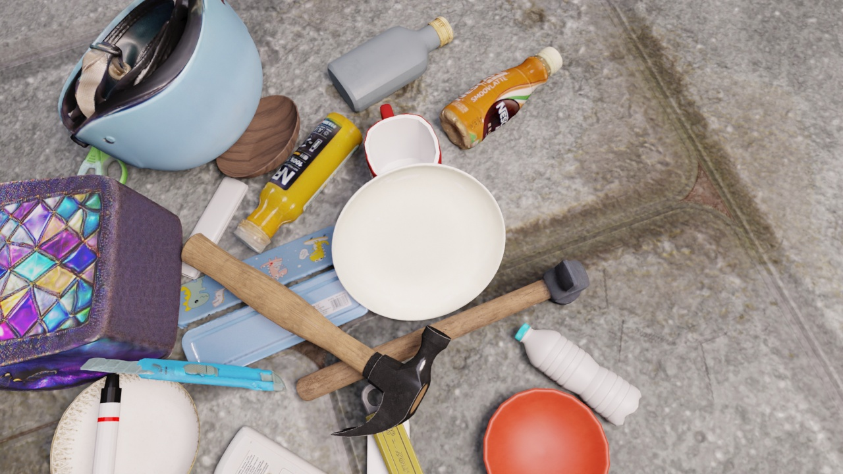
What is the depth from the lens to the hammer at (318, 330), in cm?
61.4
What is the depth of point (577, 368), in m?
0.60
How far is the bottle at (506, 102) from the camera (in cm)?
73.6
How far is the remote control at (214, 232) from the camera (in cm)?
71.8
